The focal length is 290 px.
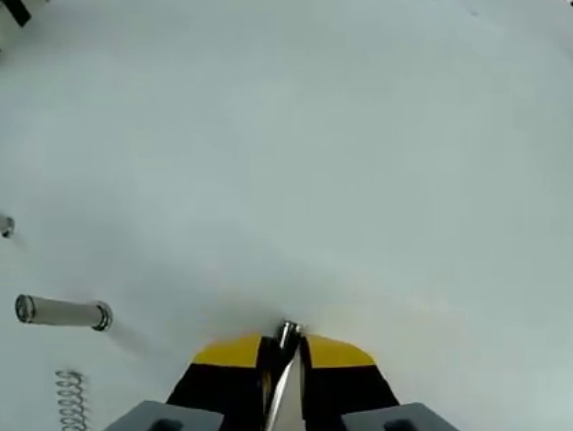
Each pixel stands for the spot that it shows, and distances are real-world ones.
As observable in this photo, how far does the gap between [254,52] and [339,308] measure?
0.173m

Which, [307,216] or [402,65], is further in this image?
[402,65]

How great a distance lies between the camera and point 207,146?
0.156 meters

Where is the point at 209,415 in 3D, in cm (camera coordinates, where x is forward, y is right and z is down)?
(5.6, -1.8, 4.8)

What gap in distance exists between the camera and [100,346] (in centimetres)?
11.8

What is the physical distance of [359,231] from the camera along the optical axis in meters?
0.137

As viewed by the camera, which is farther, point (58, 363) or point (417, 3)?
point (417, 3)

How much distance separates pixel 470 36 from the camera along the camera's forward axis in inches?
7.85

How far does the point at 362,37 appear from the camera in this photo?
0.189 meters

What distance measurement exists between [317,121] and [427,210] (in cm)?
7.8

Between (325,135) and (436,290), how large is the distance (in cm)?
10.1

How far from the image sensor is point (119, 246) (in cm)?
13.7

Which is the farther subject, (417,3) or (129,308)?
(417,3)

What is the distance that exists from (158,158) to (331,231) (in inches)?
4.11

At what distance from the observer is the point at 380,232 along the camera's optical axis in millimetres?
137

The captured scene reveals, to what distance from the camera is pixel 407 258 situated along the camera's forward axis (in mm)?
132

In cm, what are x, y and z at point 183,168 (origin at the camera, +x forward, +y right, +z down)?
(15.1, -5.7, -2.6)

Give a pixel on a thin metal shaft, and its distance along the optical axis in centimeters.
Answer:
(276, 386), 11.4 centimeters
